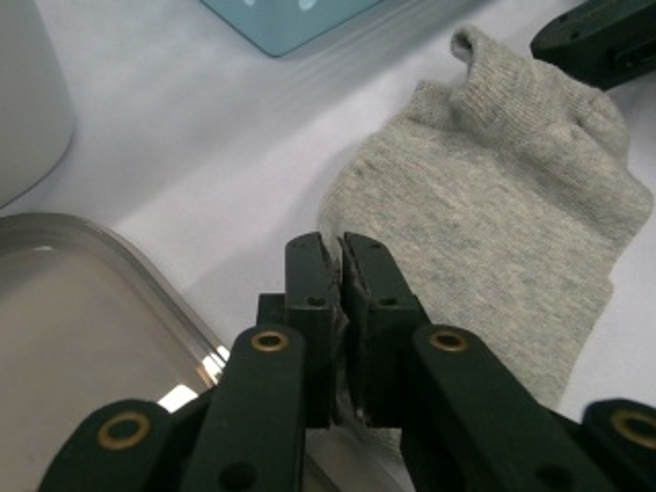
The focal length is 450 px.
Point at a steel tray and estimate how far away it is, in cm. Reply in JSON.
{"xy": [5, 339], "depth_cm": 10.8}
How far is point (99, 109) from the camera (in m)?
0.146
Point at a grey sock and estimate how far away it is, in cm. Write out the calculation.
Pixel: (486, 206)
Edges: (392, 121), (610, 274)
Size in the image = √((610 - 392)² + (274 - 121)²) = 266 px
True size ≈ 7.3 cm
Distance from the camera = focal length × true size / size in the image = 450 × 7.3 / 266 = 12.3 cm
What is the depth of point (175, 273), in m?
0.121
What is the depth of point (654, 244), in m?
0.135
